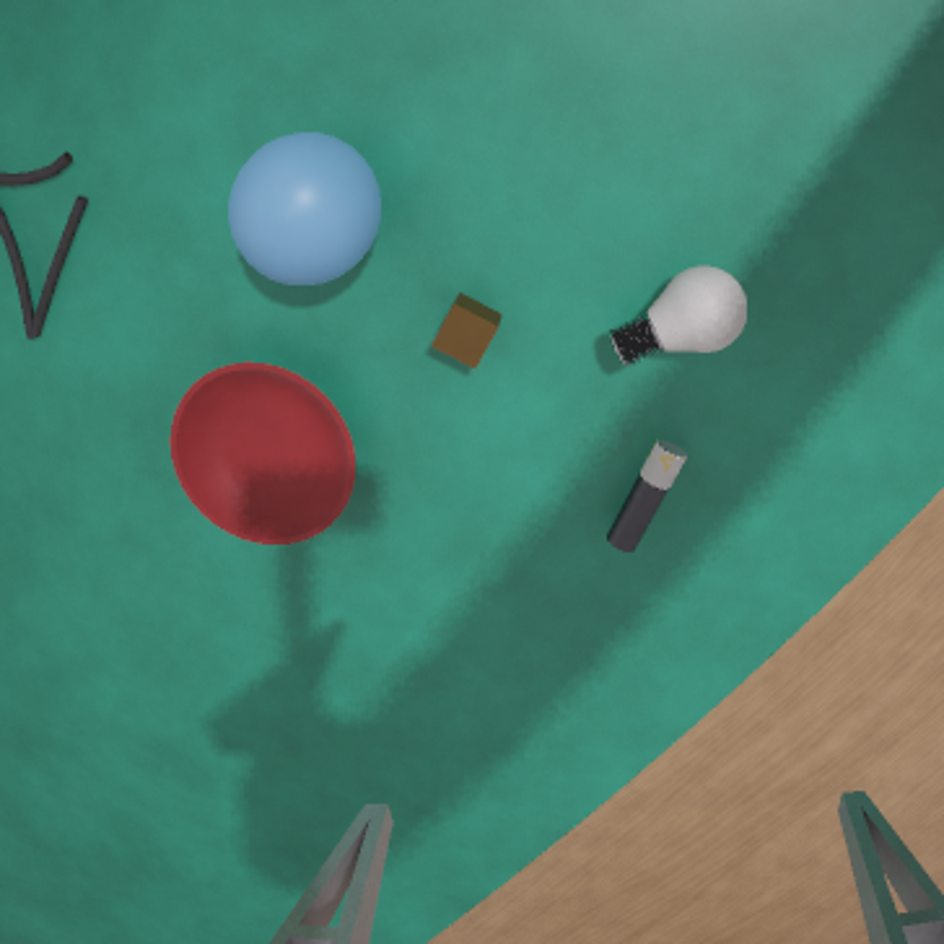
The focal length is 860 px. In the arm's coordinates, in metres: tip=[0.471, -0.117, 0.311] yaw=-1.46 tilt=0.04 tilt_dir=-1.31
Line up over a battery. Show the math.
Battery: pixel (647, 496)
Going straight down, the gripper lands at: (582, 364)
Error right in the picture ≈ 0.025 m
Error up in the picture ≈ -0.055 m
Picture right, in the arm's axes = (cos(yaw), sin(yaw)) = (cos(-1.46), sin(-1.46)) = (0.111, -0.994)
Picture up, in the arm's axes = (-sin(yaw), cos(yaw)) = (0.994, 0.111)
Move = error right × picture right + error up × picture up = 0.025 × (0.111, -0.994) + (-0.055) × (0.994, 0.111) = (-0.052, -0.031) m
Goal = tip + move = (0.471, -0.117) + (-0.052, -0.031) = (0.419, -0.148) m
Distance to move = √((-0.052)² + (-0.031)²) = 0.061 m
Lined up already (within 0.02 m)? 0.061 ≥ 0.02, so no
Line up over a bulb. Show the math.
Bulb: pixel (688, 317)
Going straight down, the gripper lands at: (582, 364)
Error right in the picture ≈ 0.039 m
Error up in the picture ≈ 0.027 m
Picture right, in the arm's axes = (cos(yaw), sin(yaw)) = (cos(-1.46), sin(-1.46)) = (0.111, -0.994)
Picture up, in the arm's axes = (-sin(yaw), cos(yaw)) = (0.994, 0.111)
Move = error right × picture right + error up × picture up = 0.039 × (0.111, -0.994) + 0.027 × (0.994, 0.111) = (0.031, -0.036) m
Goal = tip + move = (0.471, -0.117) + (0.031, -0.036) = (0.502, -0.153) m
Distance to move = √(0.031² + (-0.036)²) = 0.048 m
Lined up already (within 0.02 m)? 0.048 ≥ 0.02, so no
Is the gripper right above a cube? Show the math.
Cube: pixel (468, 330)
Going straight down, the gripper lands at: (582, 364)
Error right in the picture ≈ -0.043 m
Error up in the picture ≈ 0.022 m
Picture right, in the arm's axes = (cos(yaw), sin(yaw)) = (cos(-1.46), sin(-1.46)) = (0.111, -0.994)
Picture up, in the arm's axes = (-sin(yaw), cos(yaw)) = (0.994, 0.111)
Move = error right × picture right + error up × picture up = -0.043 × (0.111, -0.994) + 0.022 × (0.994, 0.111) = (0.017, 0.045) m
Goal = tip + move = (0.471, -0.117) + (0.017, 0.045) = (0.488, -0.072) m
Distance to move = √(0.017² + 0.045²) = 0.048 m
Lined up (within 0.02 m)? 0.048 ≥ 0.02, so no
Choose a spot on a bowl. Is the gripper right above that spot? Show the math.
Bowl: pixel (263, 452)
Going straight down, the gripper lands at: (582, 364)
Error right in the picture ≈ -0.140 m
Error up in the picture ≈ -0.031 m
Picture right, in the arm's axes = (cos(yaw), sin(yaw)) = (cos(-1.46), sin(-1.46)) = (0.111, -0.994)
Picture up, in the arm's axes = (-sin(yaw), cos(yaw)) = (0.994, 0.111)
Move = error right × picture right + error up × picture up = -0.140 × (0.111, -0.994) + (-0.031) × (0.994, 0.111) = (-0.046, 0.136) m
Goal = tip + move = (0.471, -0.117) + (-0.046, 0.136) = (0.425, 0.019) m
Distance to move = √((-0.046)² + 0.136²) = 0.144 m
Lined up (within 0.02 m)? 0.144 ≥ 0.02, so no
